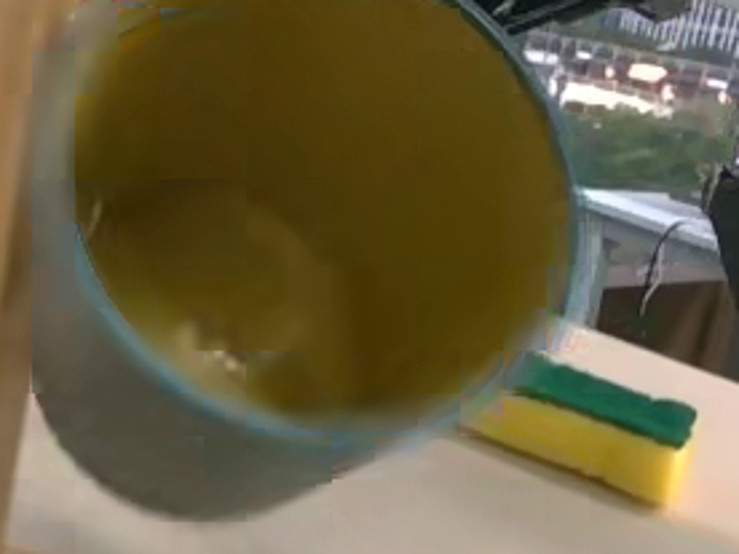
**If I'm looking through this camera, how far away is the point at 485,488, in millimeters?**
467 mm

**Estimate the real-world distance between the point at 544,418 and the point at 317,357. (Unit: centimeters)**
31.2 cm

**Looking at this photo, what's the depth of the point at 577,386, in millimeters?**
521 mm

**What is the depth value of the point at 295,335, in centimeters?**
21.3 cm

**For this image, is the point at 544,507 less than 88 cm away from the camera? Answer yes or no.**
yes

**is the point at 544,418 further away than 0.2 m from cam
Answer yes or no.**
yes

